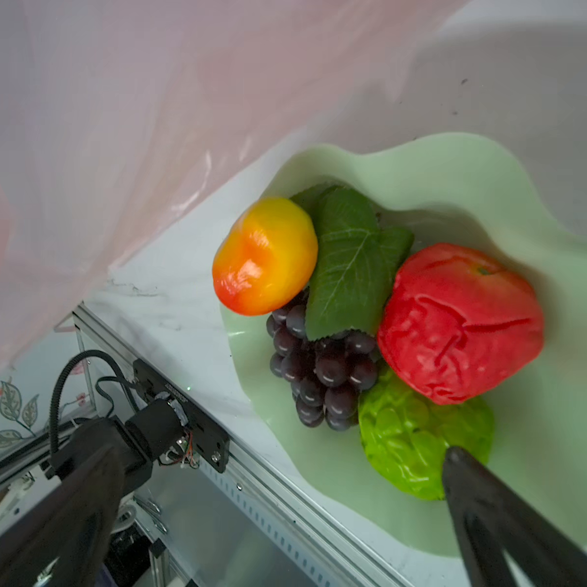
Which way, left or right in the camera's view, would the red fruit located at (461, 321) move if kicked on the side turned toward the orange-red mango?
right

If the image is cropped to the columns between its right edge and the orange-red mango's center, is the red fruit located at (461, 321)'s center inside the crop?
yes

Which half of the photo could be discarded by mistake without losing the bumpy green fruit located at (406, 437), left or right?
left

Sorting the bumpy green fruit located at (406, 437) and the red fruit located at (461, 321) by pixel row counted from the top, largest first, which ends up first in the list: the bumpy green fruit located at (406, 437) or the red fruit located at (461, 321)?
the bumpy green fruit

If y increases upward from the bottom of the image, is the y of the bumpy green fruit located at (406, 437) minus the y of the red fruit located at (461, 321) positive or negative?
negative

